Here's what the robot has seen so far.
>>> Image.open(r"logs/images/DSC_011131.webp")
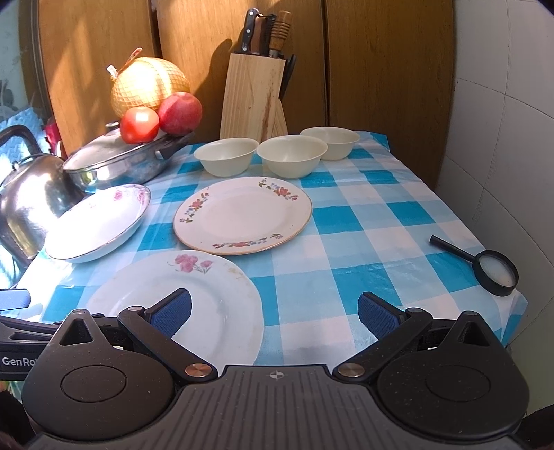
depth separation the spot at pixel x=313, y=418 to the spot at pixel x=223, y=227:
26.7 cm.
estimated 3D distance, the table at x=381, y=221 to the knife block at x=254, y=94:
35.5 cm.
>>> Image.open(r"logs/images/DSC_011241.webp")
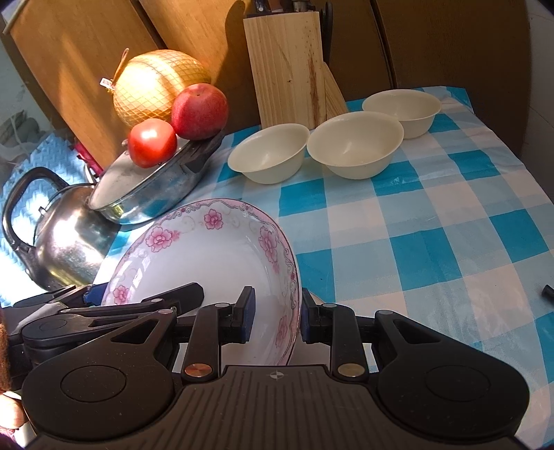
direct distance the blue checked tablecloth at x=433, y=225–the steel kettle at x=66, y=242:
56.7 cm.
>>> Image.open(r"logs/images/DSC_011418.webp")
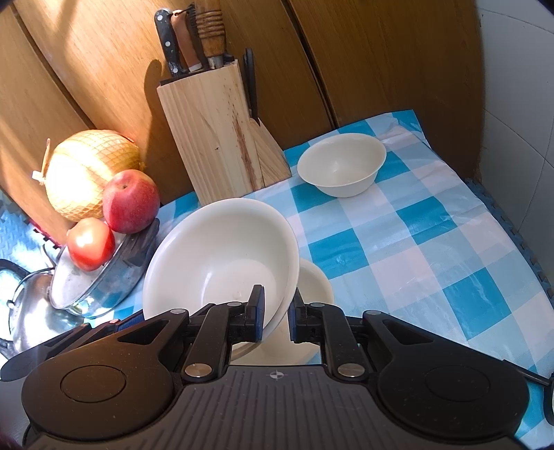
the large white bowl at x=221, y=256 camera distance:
18.1 cm.
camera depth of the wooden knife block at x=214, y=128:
32.5 cm.
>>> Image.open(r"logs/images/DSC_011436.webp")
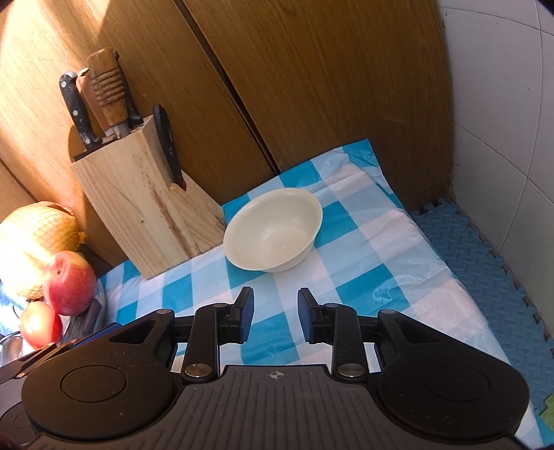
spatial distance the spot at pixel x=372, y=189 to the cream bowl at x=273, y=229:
13.7 cm.
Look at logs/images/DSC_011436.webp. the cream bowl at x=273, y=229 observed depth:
32.2 cm.
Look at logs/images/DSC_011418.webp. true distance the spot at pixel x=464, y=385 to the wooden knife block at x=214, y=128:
36.0 cm.
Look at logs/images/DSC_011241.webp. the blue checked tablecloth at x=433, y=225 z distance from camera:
21.3 cm.
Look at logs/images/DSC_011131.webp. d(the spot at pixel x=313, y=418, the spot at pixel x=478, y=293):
26.0 cm.
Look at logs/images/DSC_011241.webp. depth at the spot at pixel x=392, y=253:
21.3 cm.
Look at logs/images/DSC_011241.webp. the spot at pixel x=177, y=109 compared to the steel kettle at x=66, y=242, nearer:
The spot at pixel x=177, y=109.
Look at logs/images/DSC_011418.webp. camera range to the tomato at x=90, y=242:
26.3 cm.
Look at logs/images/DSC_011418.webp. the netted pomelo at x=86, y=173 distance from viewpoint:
27.8 cm.
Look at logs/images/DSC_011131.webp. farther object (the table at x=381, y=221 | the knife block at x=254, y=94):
The knife block.
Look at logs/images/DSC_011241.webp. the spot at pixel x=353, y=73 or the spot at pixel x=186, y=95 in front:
The spot at pixel x=186, y=95.
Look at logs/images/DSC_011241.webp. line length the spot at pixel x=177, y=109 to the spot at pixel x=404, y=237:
31.4 cm.
